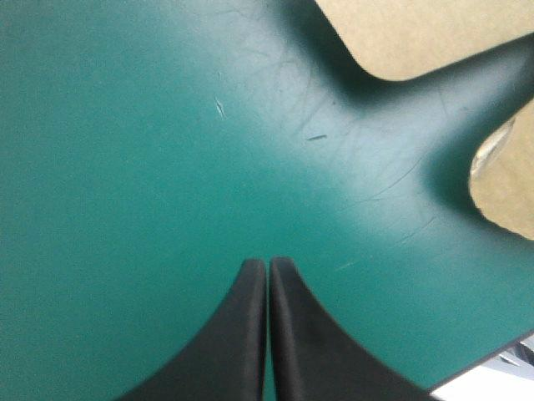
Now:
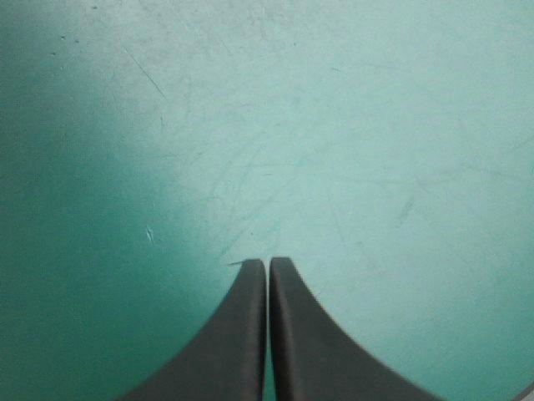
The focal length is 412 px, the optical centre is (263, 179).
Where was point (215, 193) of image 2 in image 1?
[290, 56]
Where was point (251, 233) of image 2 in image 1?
[333, 103]
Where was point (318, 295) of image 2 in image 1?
[411, 169]
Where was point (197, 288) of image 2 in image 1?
[275, 165]
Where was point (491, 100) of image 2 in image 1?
out of view
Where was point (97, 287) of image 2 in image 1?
[173, 166]
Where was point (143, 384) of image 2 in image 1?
on the gripper
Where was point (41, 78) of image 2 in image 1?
out of view
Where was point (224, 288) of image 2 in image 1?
[304, 165]
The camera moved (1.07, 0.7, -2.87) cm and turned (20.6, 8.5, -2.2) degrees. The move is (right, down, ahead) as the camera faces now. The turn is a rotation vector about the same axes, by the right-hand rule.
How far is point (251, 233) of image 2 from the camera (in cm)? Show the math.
Same point in image 1: (333, 103)
Lens distortion: small
Corrected for the turn = (333, 103) rotated by (-20.6, -8.5, 2.2) degrees = (271, 255)
Shift in y = 255 - 233 = 22 px
Pixels from centre = 255 - 179 = 76 px
Depth = (focal length * move down - pixels from centre * move ahead) / shift = (412 * 0.7 - 76 * (-2.87)) / 22 = (288.4 - (-218.12)) / 22 = 506.52 / 22 = 23.0 cm
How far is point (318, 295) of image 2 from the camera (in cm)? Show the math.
Same point in image 1: (411, 169)
Lens distortion: small
Corrected for the turn = (411, 169) rotated by (-20.6, -8.5, 2.2) degrees = (348, 325)
Shift in x = 348 - 318 = 30 px
Pixels from centre = 348 - 263 = 85 px
Depth = (focal length * move right - pixels from centre * move ahead) / shift = (412 * 1.07 - 85 * (-2.87)) / 30 = (440.84 - (-243.95)) / 30 = 684.79 / 30 = 22.8 cm
